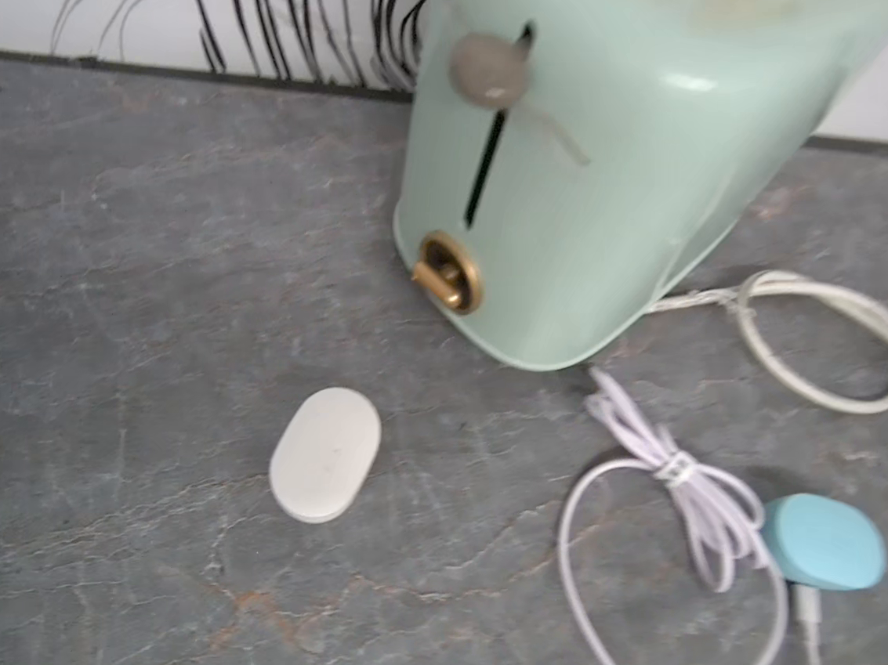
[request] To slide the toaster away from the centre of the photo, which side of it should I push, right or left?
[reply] left
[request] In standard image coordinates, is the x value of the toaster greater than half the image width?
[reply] yes
